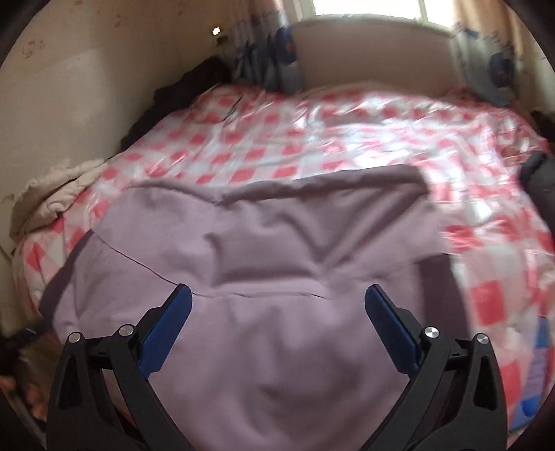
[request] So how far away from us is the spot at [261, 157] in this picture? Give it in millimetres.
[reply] 560
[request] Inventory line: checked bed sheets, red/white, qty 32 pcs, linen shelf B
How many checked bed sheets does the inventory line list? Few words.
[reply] 32 pcs
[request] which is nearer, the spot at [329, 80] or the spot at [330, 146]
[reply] spot at [330, 146]
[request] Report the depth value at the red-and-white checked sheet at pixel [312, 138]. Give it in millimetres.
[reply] 576
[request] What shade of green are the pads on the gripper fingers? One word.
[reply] Blue
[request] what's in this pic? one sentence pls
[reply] A gripper camera looks over a rumpled mauve-brown cloth lying on a red-and-white checked bed sheet, with a bright window in the background.
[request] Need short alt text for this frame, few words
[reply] Gripper over mauve cloth on a bed
